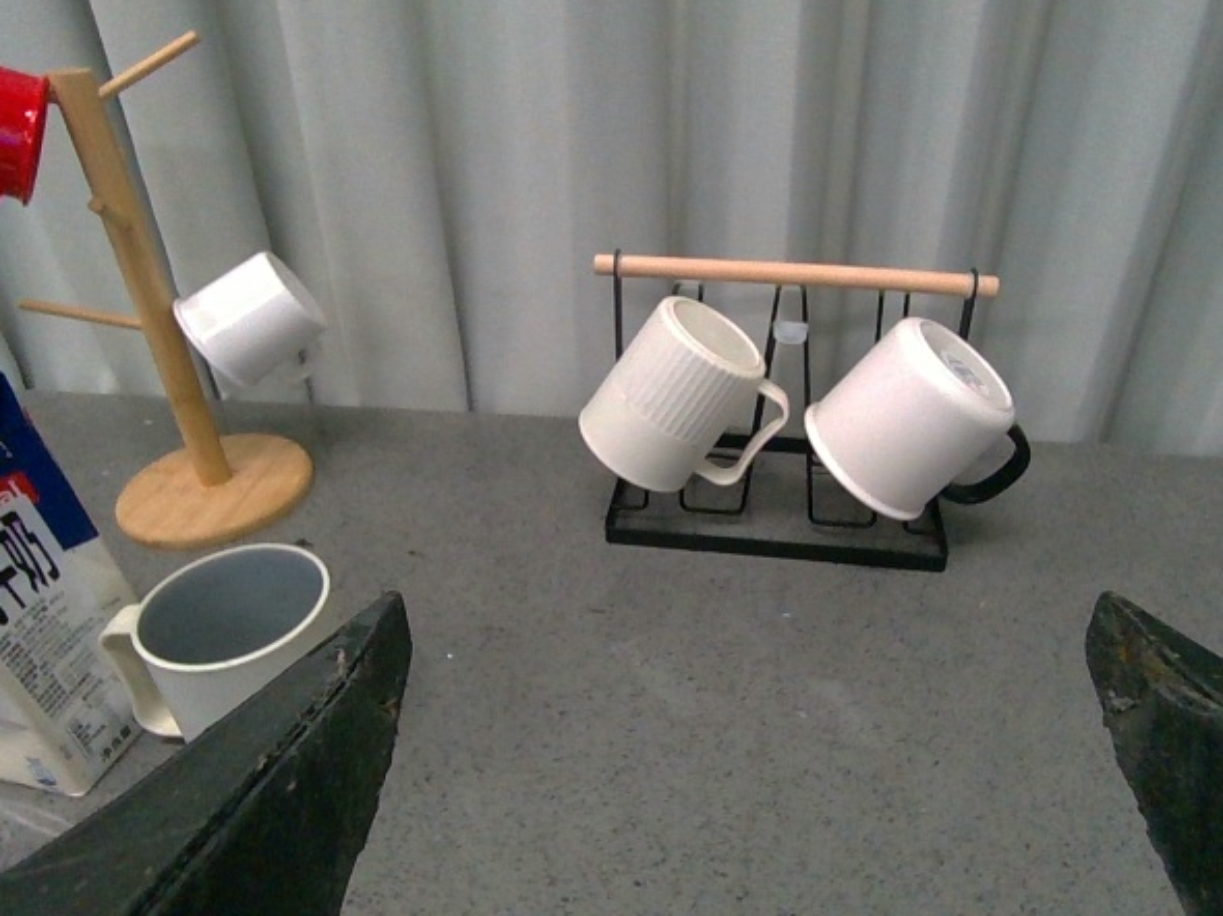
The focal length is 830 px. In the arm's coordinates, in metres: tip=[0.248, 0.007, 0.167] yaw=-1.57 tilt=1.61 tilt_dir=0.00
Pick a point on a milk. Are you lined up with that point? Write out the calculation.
Milk: pixel (42, 624)
Spot straight below the gripper: below the image
Error right in the image ≈ -0.295 m
Error up in the image ≈ 0.207 m
Image right, in the arm's axes = (cos(yaw), sin(yaw)) = (cos(-1.57), sin(-1.57)) = (0.001, -1.000)
Image up, in the arm's axes = (-sin(yaw), cos(yaw)) = (1.000, 0.001)
Move = error right × image right + error up × image up = -0.295 × (0.001, -1.000) + 0.207 × (1.000, 0.001) = (0.207, 0.295) m
Goal = tip + move = (0.248, 0.007) + (0.207, 0.295) = (0.455, 0.302) m
Length of the move = √(0.207² + 0.295²) = 0.360 m
Lined up (within 0.02 m)? 0.360 ≥ 0.02, so no
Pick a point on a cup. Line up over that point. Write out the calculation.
Cup: pixel (212, 639)
Spot straight below the gripper: below the image
Error right in the image ≈ -0.239 m
Error up in the image ≈ 0.232 m
Image right, in the arm's axes = (cos(yaw), sin(yaw)) = (cos(-1.57), sin(-1.57)) = (0.001, -1.000)
Image up, in the arm's axes = (-sin(yaw), cos(yaw)) = (1.000, 0.001)
Move = error right × image right + error up × image up = -0.239 × (0.001, -1.000) + 0.232 × (1.000, 0.001) = (0.232, 0.239) m
Goal = tip + move = (0.248, 0.007) + (0.232, 0.239) = (0.480, 0.246) m
Length of the move = √(0.232² + 0.239²) = 0.333 m
Lined up to begin with (within 0.02 m)? 0.333 ≥ 0.02, so no
